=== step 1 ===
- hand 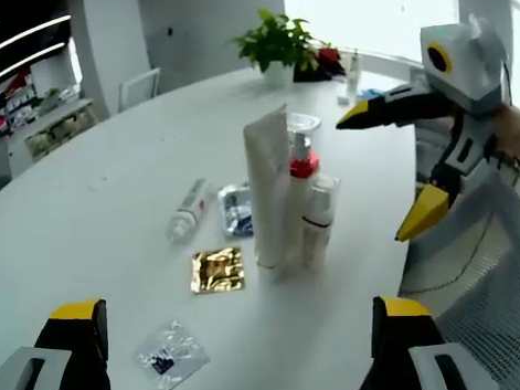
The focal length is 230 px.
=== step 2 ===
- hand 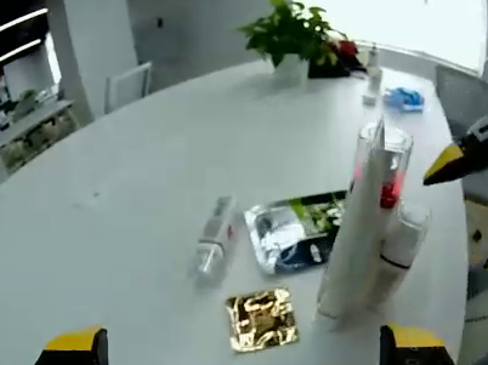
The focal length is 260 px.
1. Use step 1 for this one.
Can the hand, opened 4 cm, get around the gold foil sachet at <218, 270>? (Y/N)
N
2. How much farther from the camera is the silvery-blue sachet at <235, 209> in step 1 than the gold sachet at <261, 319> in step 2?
12.2 cm
